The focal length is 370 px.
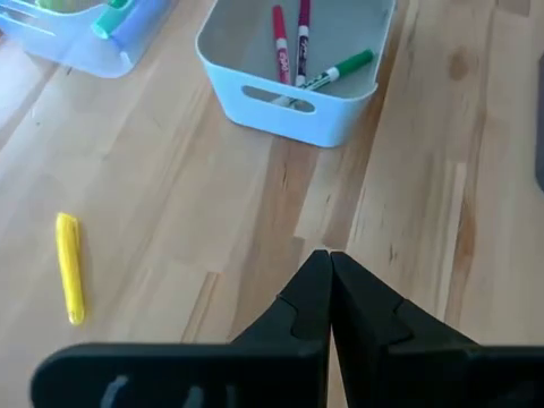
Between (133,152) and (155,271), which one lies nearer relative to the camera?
(155,271)

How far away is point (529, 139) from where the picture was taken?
1.076ft

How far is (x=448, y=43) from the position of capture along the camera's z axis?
0.372m

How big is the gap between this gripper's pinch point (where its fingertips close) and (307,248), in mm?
189

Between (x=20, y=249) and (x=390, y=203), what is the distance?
302mm

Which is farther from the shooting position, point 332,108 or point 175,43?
point 175,43

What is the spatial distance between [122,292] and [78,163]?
4.85 inches

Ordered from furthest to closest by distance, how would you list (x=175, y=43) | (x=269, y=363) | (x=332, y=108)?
(x=175, y=43) > (x=332, y=108) > (x=269, y=363)

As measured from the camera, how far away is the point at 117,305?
0.285 metres

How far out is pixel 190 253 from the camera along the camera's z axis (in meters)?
0.298

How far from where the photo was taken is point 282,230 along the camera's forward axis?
303mm

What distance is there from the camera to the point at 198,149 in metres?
0.333

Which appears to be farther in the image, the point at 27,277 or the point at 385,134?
the point at 385,134

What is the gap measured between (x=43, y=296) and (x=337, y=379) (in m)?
0.228

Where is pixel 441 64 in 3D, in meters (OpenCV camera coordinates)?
(0.174, -0.143, 0.362)

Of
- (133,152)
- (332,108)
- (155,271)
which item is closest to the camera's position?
(332,108)

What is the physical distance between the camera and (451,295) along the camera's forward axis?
0.279 m

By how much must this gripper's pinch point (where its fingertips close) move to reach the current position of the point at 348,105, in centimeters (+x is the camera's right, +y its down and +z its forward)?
(3.6, -9.0, 14.9)

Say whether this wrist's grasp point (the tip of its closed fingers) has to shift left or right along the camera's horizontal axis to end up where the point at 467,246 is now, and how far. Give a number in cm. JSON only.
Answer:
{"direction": "right", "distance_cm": 14.4}

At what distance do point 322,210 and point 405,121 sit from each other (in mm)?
121

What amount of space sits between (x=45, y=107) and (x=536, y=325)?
0.460 meters

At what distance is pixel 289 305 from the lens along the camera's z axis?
70 millimetres

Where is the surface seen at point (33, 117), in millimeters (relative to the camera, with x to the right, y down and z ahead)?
(-215, -79, 349)

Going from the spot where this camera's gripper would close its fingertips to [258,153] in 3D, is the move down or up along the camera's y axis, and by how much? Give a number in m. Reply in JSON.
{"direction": "up", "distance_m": 0.065}

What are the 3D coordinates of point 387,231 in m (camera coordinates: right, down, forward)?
(0.096, 0.023, 0.300)

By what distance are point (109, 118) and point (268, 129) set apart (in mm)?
146

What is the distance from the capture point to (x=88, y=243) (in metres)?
0.304
